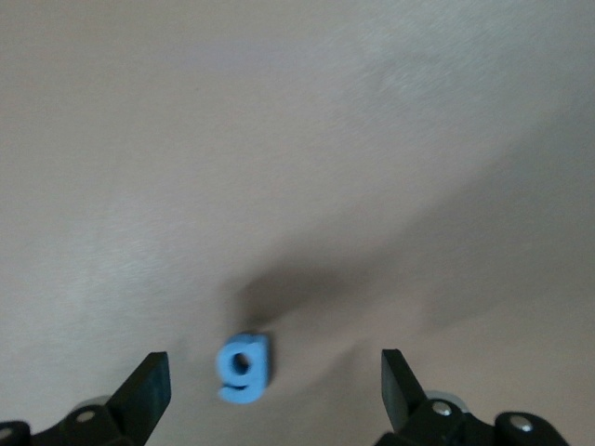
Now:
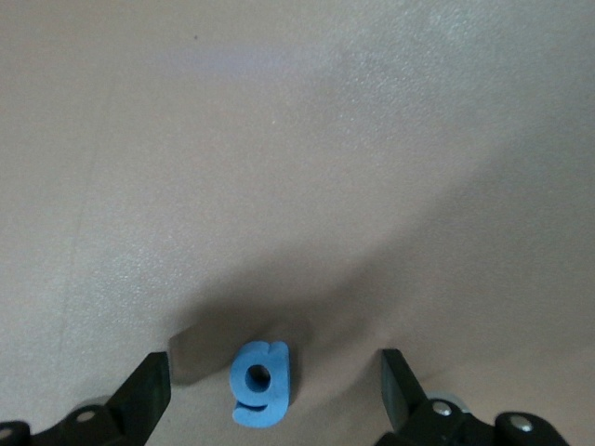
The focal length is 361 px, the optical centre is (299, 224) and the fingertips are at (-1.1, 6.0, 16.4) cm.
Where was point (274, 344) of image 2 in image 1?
[257, 336]
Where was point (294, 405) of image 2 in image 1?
[271, 386]
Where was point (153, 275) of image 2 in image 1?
[162, 276]
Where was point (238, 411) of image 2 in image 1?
[223, 389]
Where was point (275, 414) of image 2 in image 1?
[255, 393]
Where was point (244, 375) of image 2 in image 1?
[230, 360]
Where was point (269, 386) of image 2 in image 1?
[250, 369]
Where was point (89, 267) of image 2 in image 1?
[108, 269]
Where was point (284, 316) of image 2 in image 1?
[275, 311]
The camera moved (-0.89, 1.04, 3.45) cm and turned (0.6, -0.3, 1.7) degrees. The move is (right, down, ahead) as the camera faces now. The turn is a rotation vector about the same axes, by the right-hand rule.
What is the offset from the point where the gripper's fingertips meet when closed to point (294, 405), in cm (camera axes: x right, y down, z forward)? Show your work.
In image 1: (271, 386)
Lens distortion: small
Corrected for the turn = (271, 386) rotated by (-0.6, 0.3, -1.7) degrees = (278, 391)
Shift in x = 278 - 294 = -16 px
Pixels from centre = 278 - 299 = -21 px
Depth = (focal length * move right - pixels from centre * move ahead) / shift = (361 * (-0.89) - (-21) * 3.45) / (-16) = (-321.29 - (-72.45)) / (-16) = -248.84 / (-16) = 15.6 cm
Right of the camera = (x - centre x) * depth / focal length = (294 - 299) * 15.6 / 361 = -0.2 cm
Down from the camera = (y - centre y) * depth / focal length = (405 - 224) * 15.6 / 361 = 7.8 cm
From the fingertips = (right, down, depth) - fingertips = (-0.2, 7.8, 15.6) - (-1.1, 6.0, 16.4) = (0.9, 1.8, -0.8) cm
Would the fingertips close on that exact spot? maybe
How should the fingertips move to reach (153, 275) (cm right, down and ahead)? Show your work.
In image 1: (162, 276)
Lens distortion: small, but the parallax is too slight for a reliable depth
Depth ~ 14.9 cm
Right of the camera = (x - centre x) * depth / focal length = (153 - 299) * 14.9 / 361 = -6.0 cm
Down from the camera = (y - centre y) * depth / focal length = (275 - 224) * 14.9 / 361 = 2.1 cm
From the fingertips = (right, down, depth) - fingertips = (-6.0, 2.1, 14.9) - (-1.1, 6.0, 16.4) = (-4.9, -3.9, -1.5) cm
Would the fingertips close on that exact spot? no
